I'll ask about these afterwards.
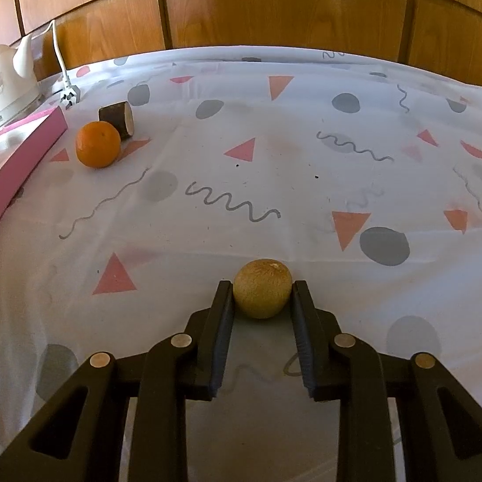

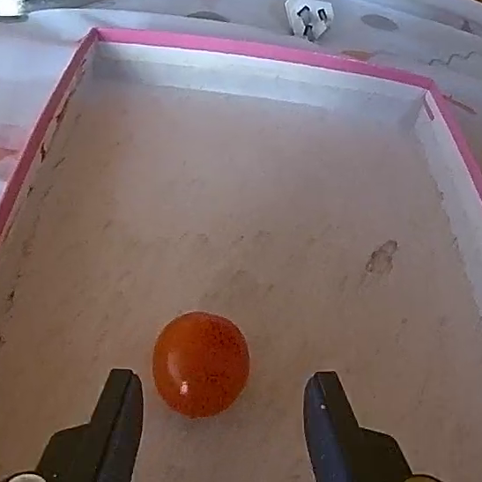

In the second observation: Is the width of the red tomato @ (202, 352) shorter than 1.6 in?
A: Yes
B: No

A

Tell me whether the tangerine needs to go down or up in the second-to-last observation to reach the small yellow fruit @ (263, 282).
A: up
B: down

B

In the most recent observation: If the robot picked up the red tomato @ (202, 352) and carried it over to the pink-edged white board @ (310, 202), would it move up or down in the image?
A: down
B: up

B

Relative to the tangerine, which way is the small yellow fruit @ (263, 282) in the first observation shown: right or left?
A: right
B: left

A

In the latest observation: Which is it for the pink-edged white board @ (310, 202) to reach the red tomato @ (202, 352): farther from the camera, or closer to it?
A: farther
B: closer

B

